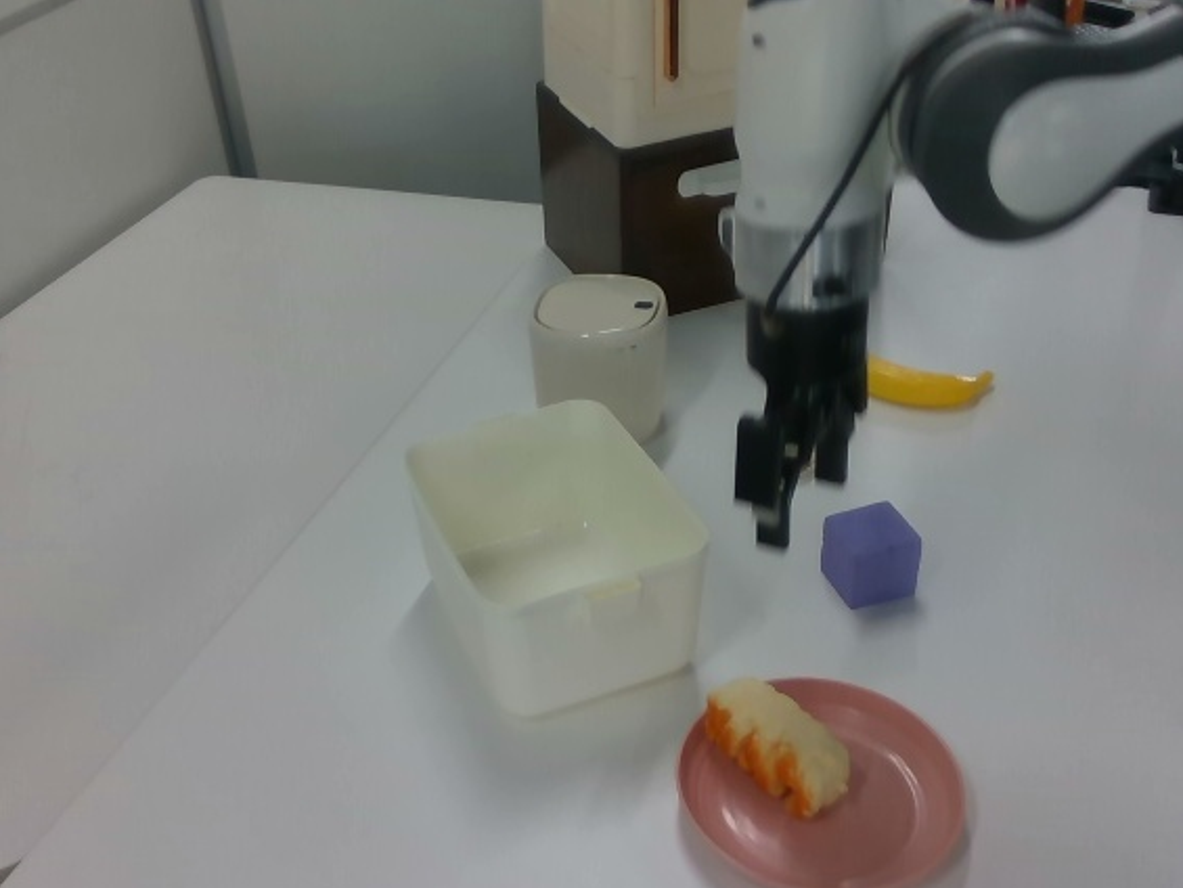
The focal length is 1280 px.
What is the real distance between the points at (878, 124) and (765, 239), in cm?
8.7
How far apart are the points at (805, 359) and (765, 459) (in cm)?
6.5
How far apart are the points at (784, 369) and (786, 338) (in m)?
0.021
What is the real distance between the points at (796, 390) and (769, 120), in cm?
16.8
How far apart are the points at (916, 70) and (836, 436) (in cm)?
26.8
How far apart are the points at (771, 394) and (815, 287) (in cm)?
8.1
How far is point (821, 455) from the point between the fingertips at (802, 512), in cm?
4.8
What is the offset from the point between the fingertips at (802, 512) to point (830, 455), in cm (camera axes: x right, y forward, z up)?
2.3, 1.8, 3.9
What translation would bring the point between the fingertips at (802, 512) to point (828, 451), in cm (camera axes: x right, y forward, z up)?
2.1, 1.7, 4.2
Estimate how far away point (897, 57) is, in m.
0.700
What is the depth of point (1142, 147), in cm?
63.6
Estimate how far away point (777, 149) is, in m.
0.707
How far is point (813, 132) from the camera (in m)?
0.694
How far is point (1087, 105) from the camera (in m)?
0.616
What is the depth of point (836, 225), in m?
0.728
